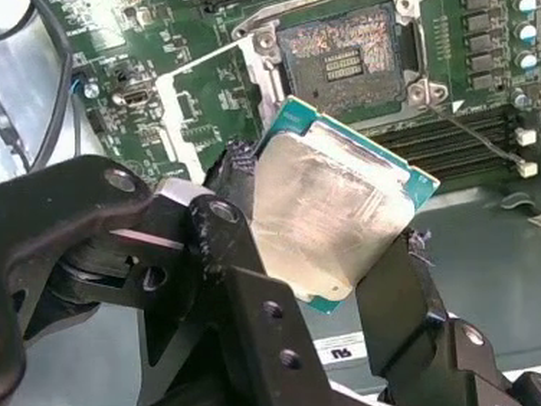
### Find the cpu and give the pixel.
[333, 218]

